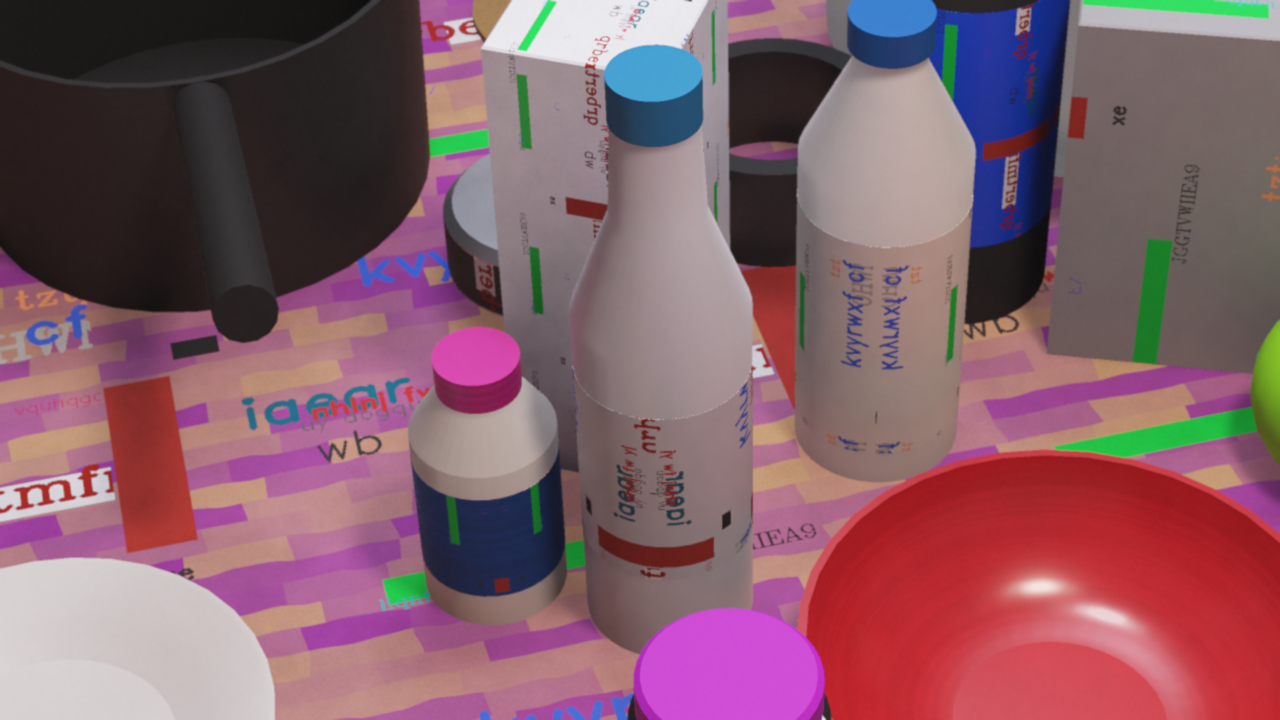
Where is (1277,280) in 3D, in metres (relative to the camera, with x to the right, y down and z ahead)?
(0.242, -0.030, 1.002)

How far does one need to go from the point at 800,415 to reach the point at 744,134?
0.193m

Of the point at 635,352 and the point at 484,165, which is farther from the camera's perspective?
the point at 484,165

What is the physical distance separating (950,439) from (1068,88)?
0.782ft

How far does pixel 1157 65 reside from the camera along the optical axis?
0.948 meters

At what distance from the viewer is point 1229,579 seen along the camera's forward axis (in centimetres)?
91.8

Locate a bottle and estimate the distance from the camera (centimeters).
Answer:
[661,369], 84.2 centimeters

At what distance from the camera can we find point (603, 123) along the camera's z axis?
0.888 metres

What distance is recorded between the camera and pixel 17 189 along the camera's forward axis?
1.065 m

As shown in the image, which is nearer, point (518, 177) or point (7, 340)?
point (518, 177)

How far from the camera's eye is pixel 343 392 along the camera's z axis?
1.043 m

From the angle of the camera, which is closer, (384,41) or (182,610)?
(182,610)

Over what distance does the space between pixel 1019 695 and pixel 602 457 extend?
168 mm

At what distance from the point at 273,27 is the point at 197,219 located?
313mm

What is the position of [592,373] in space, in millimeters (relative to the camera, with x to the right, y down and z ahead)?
(-15, 4, 857)

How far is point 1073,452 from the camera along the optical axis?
0.938m

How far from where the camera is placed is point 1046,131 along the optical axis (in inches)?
40.01

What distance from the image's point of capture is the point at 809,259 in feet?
3.099
